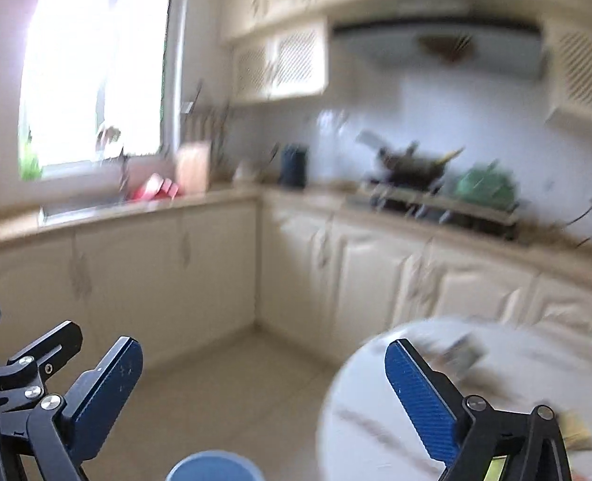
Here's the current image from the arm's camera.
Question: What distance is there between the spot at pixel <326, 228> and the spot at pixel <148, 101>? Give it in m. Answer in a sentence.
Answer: The distance separating the spot at pixel <326, 228> and the spot at pixel <148, 101> is roughly 1.35 metres.

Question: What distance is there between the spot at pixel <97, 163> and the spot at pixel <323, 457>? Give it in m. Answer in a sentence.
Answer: The distance separating the spot at pixel <97, 163> and the spot at pixel <323, 457> is roughly 1.56 metres.

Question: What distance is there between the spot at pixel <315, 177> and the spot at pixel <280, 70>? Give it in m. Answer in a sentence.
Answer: The distance separating the spot at pixel <315, 177> and the spot at pixel <280, 70> is roughly 0.71 metres.

